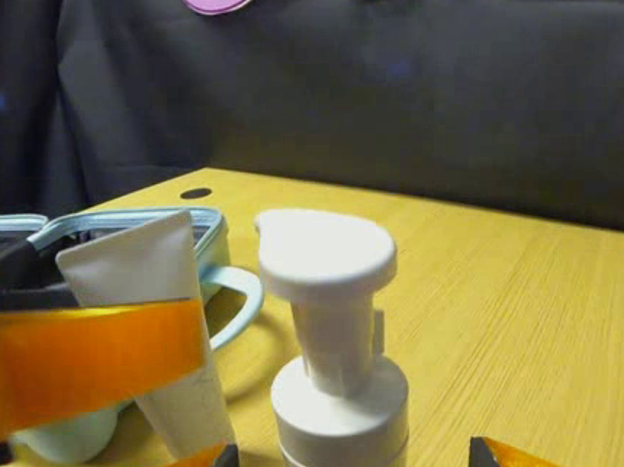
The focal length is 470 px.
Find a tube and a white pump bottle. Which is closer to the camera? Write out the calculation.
Tube: at (142, 270), depth ≈ 17.2 cm
White pump bottle: at (338, 398), depth ≈ 13.5 cm
Comparison: 13.5 < 17.2
Answer: white pump bottle
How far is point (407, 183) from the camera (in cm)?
68.1
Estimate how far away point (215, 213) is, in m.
0.449
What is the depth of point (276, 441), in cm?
27.7
